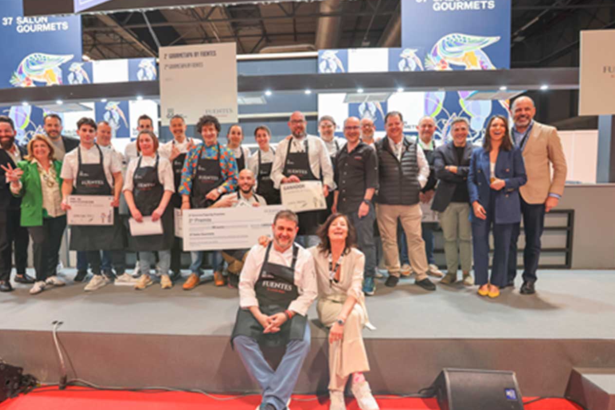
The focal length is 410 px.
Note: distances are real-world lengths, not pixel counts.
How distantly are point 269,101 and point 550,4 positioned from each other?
9108 mm

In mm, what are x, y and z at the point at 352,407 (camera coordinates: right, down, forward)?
(257, 1172, 2338)

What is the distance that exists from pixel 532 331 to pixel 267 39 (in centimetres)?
1298

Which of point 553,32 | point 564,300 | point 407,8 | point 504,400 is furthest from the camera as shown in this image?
point 553,32

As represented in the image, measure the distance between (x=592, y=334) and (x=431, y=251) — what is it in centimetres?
174

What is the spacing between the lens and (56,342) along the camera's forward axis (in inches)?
96.9

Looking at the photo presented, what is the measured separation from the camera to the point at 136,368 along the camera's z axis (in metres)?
2.47

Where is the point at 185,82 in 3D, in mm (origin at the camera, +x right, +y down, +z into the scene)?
(-1052, -1047, 3462)

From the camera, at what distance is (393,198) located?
353cm

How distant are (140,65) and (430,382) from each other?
758 centimetres

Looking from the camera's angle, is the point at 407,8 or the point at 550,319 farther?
the point at 407,8

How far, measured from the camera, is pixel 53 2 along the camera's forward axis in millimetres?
3763

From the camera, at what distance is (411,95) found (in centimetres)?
765

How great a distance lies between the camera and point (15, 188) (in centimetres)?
320

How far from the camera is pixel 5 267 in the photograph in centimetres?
339

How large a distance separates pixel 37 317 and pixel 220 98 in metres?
2.20

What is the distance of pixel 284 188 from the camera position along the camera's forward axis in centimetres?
331

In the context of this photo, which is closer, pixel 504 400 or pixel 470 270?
pixel 504 400

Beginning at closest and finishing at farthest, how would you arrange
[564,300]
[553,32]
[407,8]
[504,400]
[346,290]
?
[504,400] < [346,290] < [564,300] < [407,8] < [553,32]

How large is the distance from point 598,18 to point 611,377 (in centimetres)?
1181

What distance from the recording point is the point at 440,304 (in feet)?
10.2

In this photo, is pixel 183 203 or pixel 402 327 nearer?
pixel 402 327

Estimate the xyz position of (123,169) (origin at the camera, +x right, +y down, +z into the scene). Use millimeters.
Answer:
(-1715, -328, 3676)
